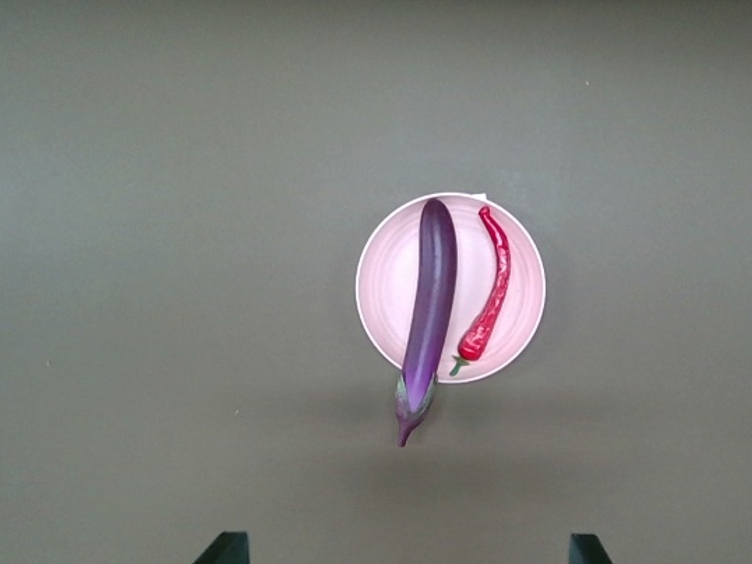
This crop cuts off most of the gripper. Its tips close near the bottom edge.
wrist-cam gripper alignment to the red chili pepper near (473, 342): right 4.0 cm, up 2.4 cm
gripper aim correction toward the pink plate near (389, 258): left 4.9 cm, up 11.3 cm
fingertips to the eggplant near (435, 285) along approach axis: 37.9 cm
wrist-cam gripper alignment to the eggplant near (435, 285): right 0.0 cm, up 8.4 cm
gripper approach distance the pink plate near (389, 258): 42.3 cm
